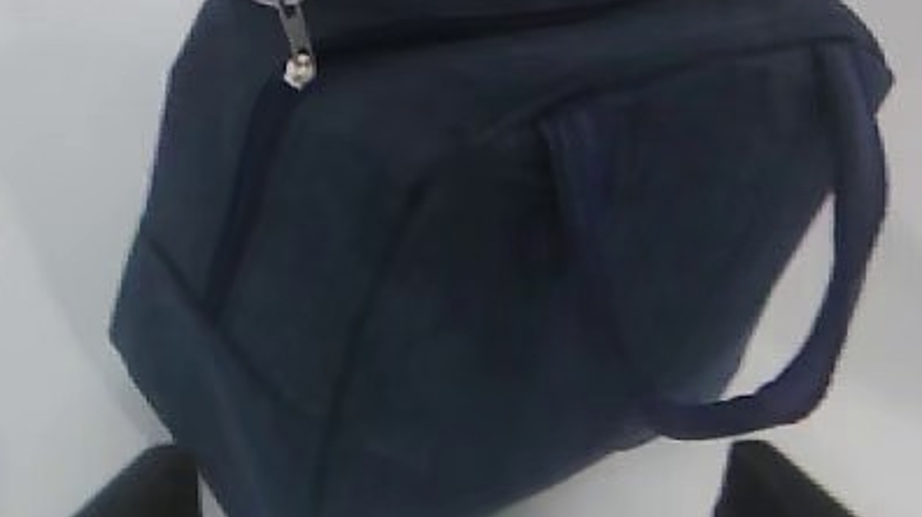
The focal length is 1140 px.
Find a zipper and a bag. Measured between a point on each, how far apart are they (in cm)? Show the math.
Zipper: at (285, 91), depth: about 27.4 cm
Bag: at (434, 278), depth: about 28.0 cm
Offset in the image plane: about 5.7 cm
Depth offset = 28.0 - 27.4 = 0.6 cm
Total distance = sqrt(offset in the image plane^2 + depth offset^2) = sqrt(5.7^2 + 0.6^2) = 5.7 cm
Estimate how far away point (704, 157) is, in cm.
29.0
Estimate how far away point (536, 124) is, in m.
0.266
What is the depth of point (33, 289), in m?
0.411
